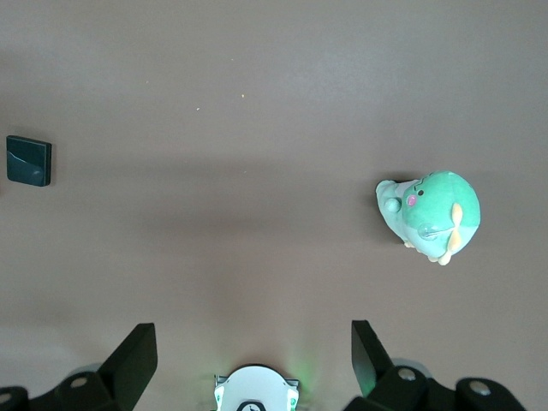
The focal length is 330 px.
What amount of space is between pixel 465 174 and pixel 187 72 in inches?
20.69

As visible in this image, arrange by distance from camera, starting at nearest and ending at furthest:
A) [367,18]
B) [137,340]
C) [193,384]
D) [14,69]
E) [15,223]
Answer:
[137,340]
[367,18]
[14,69]
[15,223]
[193,384]

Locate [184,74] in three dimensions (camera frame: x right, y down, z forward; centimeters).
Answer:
(-15.7, -22.9, 56.8)

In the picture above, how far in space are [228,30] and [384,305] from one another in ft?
1.945

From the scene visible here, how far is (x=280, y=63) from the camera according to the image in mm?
558

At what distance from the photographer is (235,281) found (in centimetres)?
67.3

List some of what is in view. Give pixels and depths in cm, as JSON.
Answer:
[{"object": "green plush dinosaur", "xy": [428, 215], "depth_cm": 44.5}]

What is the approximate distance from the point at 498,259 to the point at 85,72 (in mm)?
840

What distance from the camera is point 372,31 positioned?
21.18 inches

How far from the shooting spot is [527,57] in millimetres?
540

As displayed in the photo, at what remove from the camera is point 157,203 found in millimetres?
634

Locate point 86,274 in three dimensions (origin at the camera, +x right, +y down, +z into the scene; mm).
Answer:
(-393, 140, 683)

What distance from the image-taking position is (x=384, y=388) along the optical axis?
9.8 centimetres

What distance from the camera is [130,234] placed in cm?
65.4

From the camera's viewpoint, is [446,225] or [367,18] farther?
[367,18]

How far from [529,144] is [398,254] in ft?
0.978

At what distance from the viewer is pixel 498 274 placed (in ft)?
2.124

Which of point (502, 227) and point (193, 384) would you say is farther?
point (193, 384)
